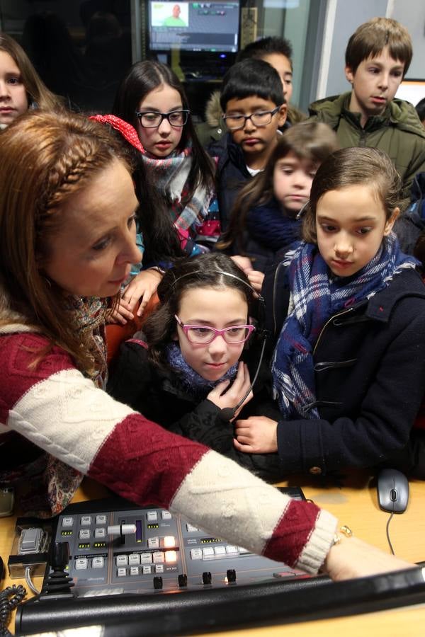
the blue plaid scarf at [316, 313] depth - 1.5 m
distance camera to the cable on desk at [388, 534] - 1.4 m
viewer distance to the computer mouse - 1.5 m
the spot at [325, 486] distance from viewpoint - 1.5 m
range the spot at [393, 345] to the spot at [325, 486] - 0.3 m
